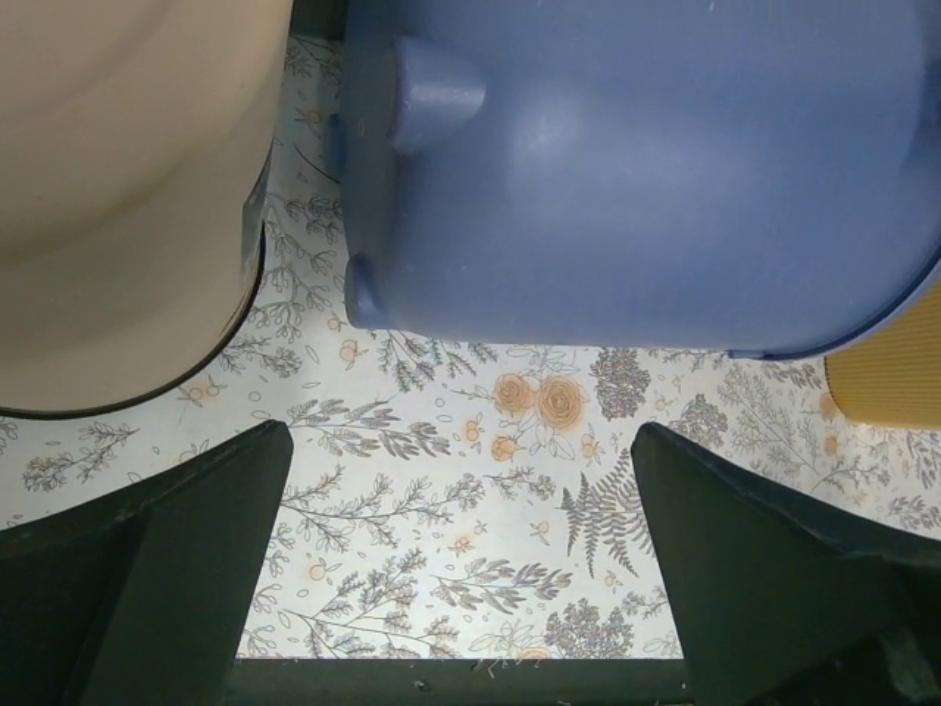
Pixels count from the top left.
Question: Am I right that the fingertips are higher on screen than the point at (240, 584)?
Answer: Yes

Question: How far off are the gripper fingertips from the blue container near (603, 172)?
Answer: 4.6 inches

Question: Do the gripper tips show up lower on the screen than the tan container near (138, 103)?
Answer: Yes

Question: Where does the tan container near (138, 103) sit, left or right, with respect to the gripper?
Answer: Left

